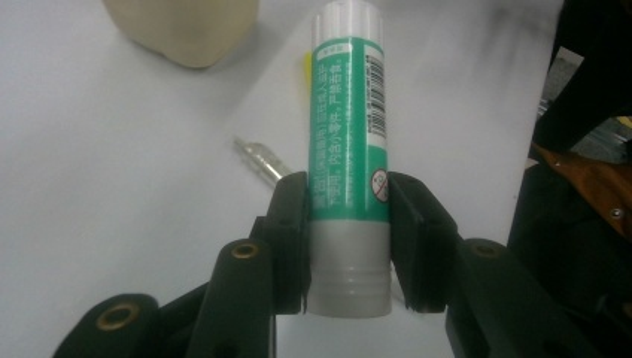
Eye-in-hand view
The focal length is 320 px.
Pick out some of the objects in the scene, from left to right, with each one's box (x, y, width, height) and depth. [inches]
beige container: [103, 0, 155, 67], 7.4 in
yellow object: [303, 52, 9, 36], 9.6 in

